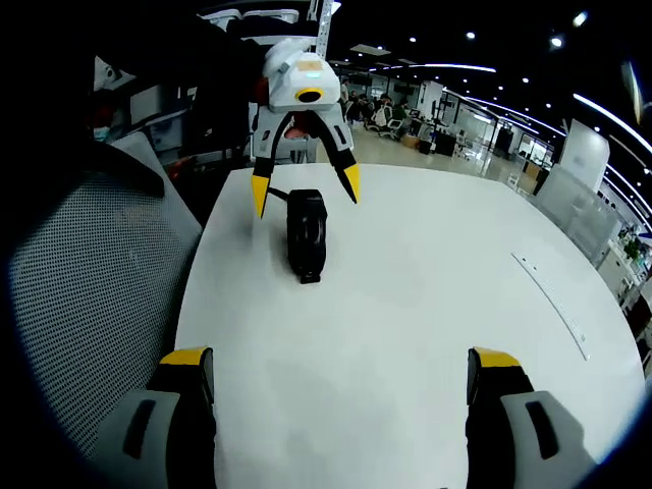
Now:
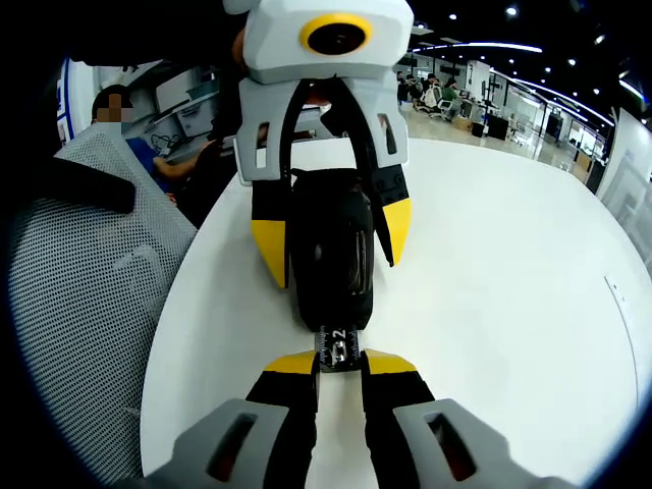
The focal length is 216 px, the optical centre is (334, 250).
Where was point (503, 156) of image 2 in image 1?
[432, 173]
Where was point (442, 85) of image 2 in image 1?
[394, 104]
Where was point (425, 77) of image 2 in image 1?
[378, 97]
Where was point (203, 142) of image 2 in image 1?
[174, 157]
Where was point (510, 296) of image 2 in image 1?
[413, 258]
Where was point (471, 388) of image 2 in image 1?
[388, 300]
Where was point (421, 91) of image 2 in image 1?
[372, 110]
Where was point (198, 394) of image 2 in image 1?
[226, 317]
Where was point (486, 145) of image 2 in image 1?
[432, 162]
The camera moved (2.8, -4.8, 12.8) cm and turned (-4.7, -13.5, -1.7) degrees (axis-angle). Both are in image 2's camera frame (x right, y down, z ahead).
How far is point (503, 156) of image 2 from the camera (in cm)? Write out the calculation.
Same point in image 1: (432, 173)
Lens distortion: too large to triangulate
Depth by eye ≈ 41.1 cm
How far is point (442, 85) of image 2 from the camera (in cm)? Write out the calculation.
Same point in image 1: (394, 104)
Lens distortion: too large to triangulate
Depth by eye ≈ 336.0 cm
